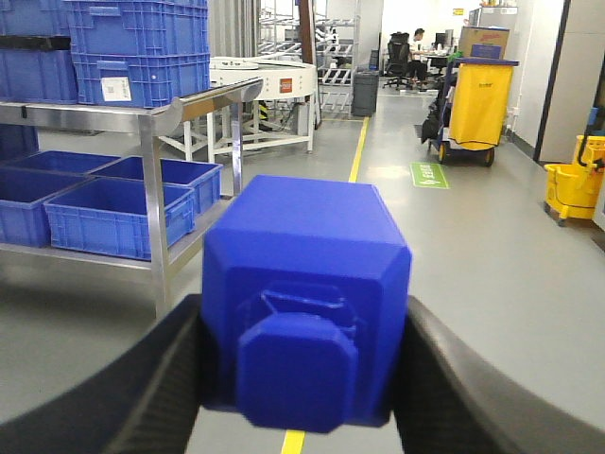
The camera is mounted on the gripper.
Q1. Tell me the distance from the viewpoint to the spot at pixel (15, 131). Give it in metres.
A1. Approx. 2.100 metres.

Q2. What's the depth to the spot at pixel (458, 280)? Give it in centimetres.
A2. Approx. 232.3 centimetres.

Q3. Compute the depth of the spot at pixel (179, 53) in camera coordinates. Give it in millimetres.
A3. Approx. 1582 millimetres.

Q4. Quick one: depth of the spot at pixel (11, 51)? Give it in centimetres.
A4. Approx. 154.0 centimetres.

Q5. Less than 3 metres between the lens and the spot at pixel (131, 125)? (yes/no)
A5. Yes.

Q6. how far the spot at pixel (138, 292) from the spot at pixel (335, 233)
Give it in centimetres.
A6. Approx. 216.0 centimetres.

